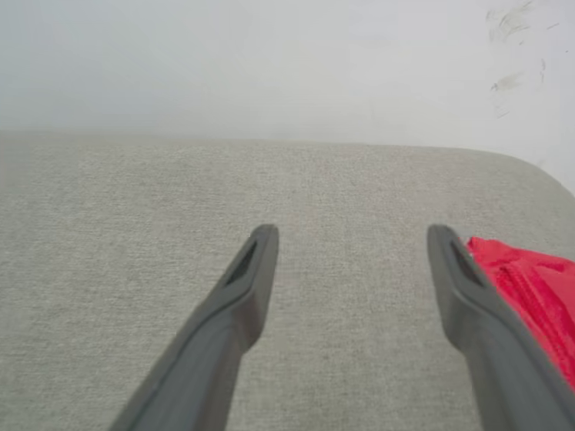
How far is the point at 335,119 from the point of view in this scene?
57.7cm

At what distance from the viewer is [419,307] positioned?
224 mm

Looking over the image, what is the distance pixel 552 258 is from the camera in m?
0.24

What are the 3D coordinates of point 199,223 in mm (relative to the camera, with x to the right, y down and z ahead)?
(-62, 5, 283)

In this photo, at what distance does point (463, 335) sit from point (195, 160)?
32.4 cm

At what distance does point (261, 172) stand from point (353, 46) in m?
0.28

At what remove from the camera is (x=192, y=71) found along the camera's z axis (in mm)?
549

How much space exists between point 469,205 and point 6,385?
32.6 centimetres

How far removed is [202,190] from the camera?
12.54 inches

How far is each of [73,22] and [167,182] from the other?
13.57 inches

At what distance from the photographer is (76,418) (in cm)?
18.1

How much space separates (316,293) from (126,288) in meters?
0.11

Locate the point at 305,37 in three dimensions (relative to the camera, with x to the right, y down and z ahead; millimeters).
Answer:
(24, -243, 508)

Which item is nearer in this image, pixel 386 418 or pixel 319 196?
pixel 386 418

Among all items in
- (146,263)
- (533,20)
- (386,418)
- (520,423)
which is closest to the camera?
(520,423)

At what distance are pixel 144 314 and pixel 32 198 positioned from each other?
0.513ft

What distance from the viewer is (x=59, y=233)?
27.4 cm

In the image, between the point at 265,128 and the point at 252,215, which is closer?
the point at 252,215

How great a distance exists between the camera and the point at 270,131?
1.956 feet

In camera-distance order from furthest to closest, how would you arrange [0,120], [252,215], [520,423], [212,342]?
1. [0,120]
2. [252,215]
3. [212,342]
4. [520,423]

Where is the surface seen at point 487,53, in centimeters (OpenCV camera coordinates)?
(28.5, -23.4, 49.5)

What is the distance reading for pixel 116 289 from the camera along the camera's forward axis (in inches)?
9.29
